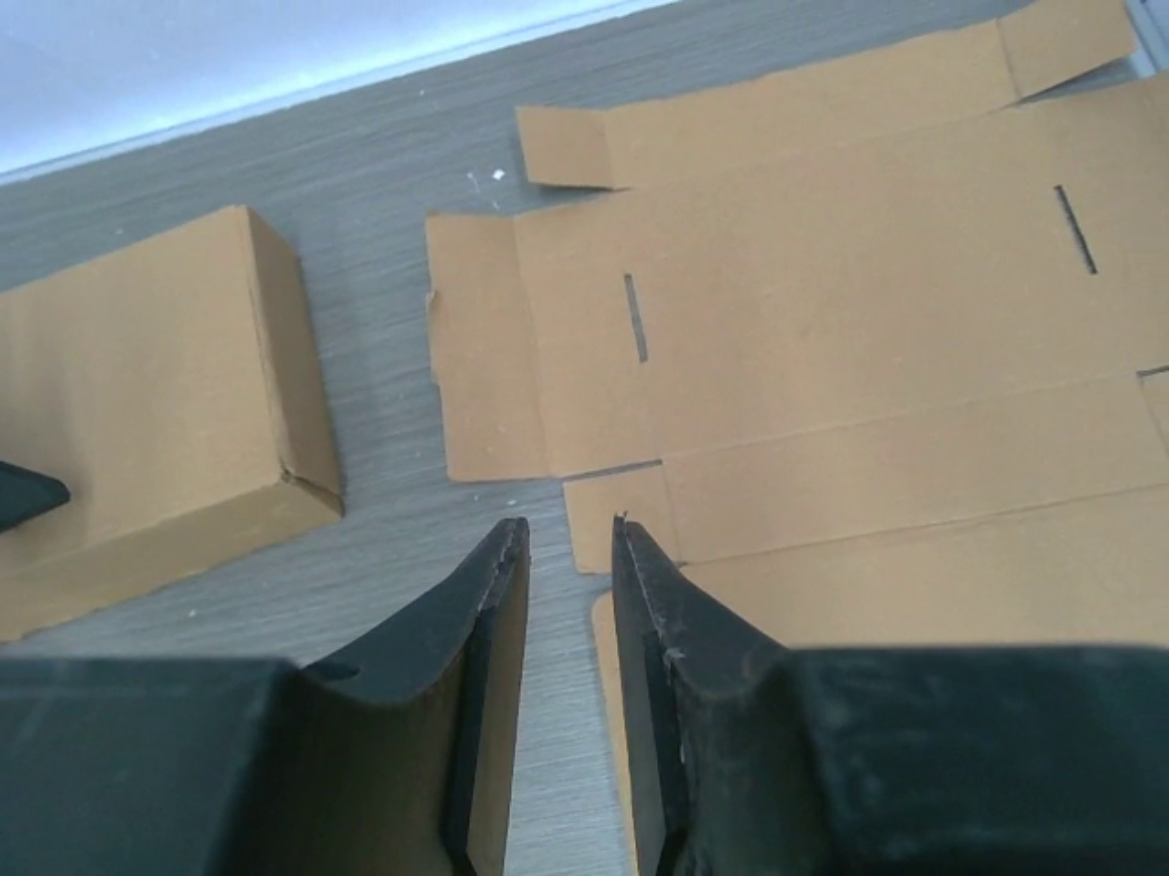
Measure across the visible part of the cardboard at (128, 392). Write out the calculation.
Real span ≈ 19.6 cm
Edge pixels: (82, 265), (193, 572)
Span in pixels = √((193 − 82)² + (572 − 265)²) = 326 px
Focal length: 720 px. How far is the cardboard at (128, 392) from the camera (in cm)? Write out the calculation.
Distance from the camera = focal length × real span / span in pixels = 720 × 19.6 / 326 = 43.3 cm
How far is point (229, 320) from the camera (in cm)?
40.0
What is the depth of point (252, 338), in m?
0.394
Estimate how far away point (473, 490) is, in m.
0.422
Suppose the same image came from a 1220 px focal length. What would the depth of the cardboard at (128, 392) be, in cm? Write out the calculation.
Distance from the camera = focal length × real span / span in pixels = 1220 × 19.6 / 326 = 73.3 cm
